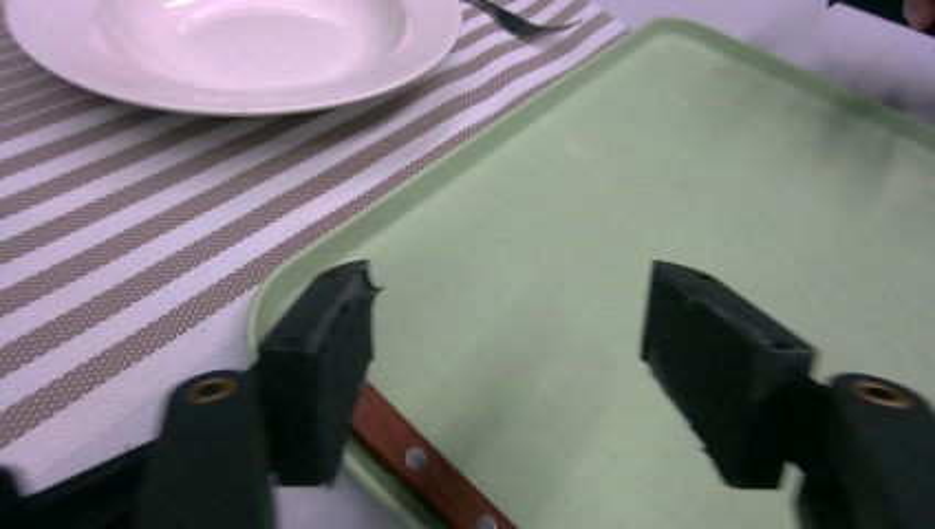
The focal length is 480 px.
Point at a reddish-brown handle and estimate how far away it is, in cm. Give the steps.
Position in the image: (387, 435)
Endpoints: (408, 487), (440, 454)
Size in the image = √((440 - 408)² + (487 - 454)²) = 46 px
Actual size ≈ 1.3 cm
Distance from the camera = focal length · actual size / size in the image = 480 · 1.3 / 46 = 13.6 cm
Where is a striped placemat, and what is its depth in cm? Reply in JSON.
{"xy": [159, 203], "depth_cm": 20.0}
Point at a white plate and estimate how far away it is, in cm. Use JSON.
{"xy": [226, 58], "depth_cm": 25.7}
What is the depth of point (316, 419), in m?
0.068
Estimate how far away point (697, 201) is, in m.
0.246
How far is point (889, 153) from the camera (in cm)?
29.9
